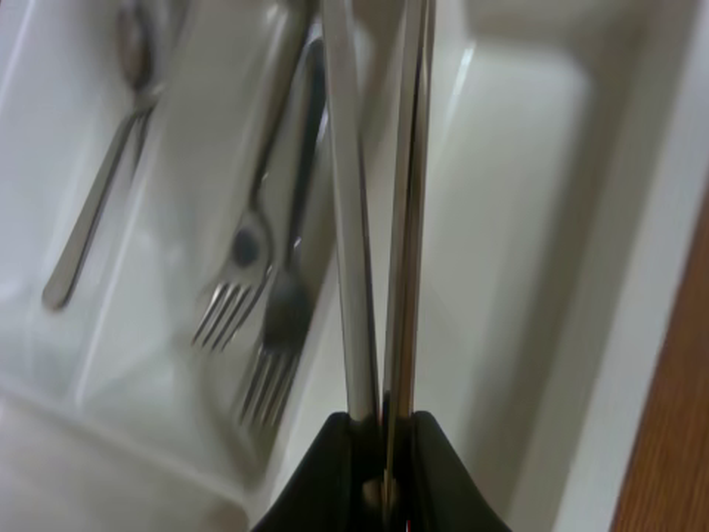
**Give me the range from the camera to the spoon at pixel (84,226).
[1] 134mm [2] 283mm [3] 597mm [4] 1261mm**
[2]

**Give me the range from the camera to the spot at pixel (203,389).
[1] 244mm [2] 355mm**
[1]

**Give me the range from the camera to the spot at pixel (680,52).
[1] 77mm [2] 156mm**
[2]

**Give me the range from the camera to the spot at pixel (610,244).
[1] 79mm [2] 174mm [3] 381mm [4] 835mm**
[2]

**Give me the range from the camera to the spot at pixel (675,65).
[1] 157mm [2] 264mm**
[1]

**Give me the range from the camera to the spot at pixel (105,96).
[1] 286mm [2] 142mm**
[1]

